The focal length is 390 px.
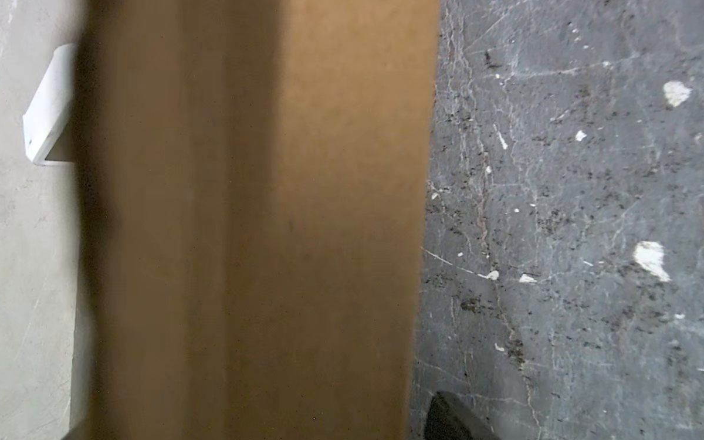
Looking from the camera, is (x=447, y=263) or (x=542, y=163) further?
(x=447, y=263)

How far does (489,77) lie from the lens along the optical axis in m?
0.182

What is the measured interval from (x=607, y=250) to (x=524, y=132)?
0.165ft

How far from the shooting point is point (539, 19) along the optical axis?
0.171 meters

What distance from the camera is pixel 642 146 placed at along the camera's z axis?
0.158m

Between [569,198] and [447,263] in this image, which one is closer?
[569,198]

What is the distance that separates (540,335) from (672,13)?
0.115m

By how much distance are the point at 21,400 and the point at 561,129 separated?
638 millimetres

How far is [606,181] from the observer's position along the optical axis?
0.164 metres

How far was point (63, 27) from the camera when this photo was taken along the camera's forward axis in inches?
15.96

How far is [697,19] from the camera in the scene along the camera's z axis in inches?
5.84

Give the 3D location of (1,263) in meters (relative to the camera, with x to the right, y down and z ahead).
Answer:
(-0.419, 0.050, 0.404)

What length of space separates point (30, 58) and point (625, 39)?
53.0 centimetres

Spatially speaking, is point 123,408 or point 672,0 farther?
point 672,0

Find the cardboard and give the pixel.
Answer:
(263, 229)

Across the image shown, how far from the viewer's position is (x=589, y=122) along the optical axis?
165mm

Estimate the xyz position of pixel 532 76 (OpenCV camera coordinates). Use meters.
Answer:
(0.070, -0.055, 0.174)

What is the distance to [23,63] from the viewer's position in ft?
1.247
